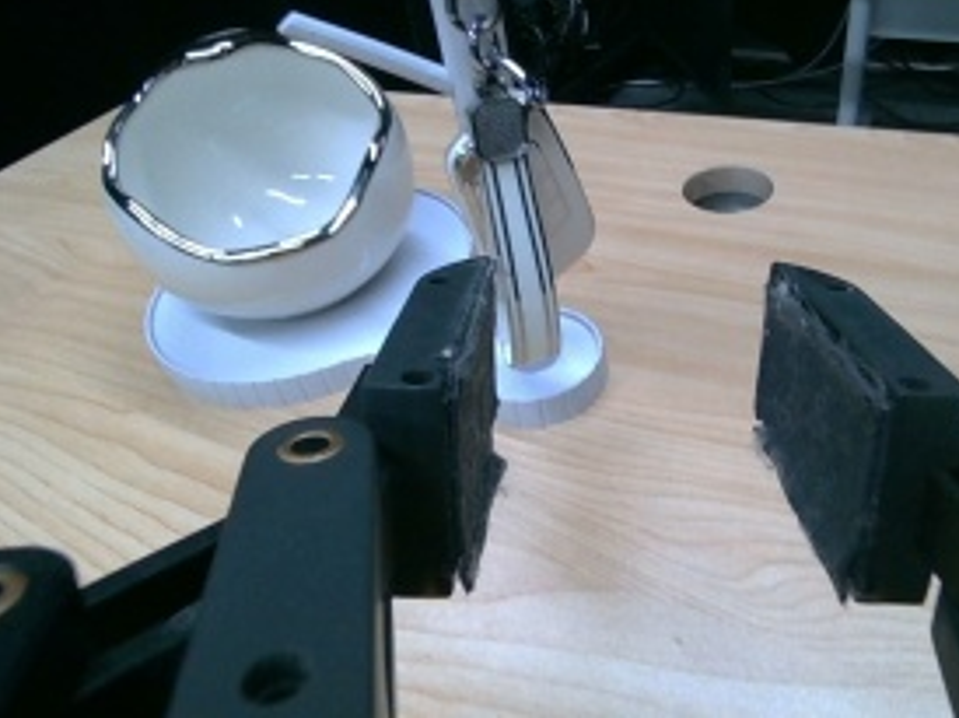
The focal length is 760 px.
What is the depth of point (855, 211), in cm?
38.9
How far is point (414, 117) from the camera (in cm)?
56.1
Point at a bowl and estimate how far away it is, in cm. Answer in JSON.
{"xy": [253, 145], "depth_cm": 38.0}
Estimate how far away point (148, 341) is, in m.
0.362
